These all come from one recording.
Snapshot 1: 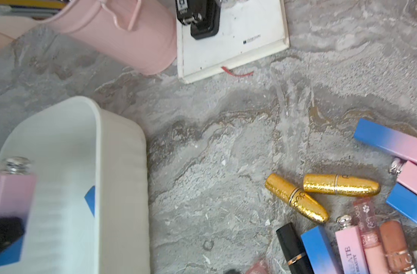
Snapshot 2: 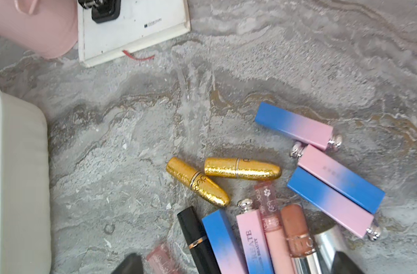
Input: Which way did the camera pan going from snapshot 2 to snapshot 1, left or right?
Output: left
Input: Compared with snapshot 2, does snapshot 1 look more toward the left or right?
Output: left
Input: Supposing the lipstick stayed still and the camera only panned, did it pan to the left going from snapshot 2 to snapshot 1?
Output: yes
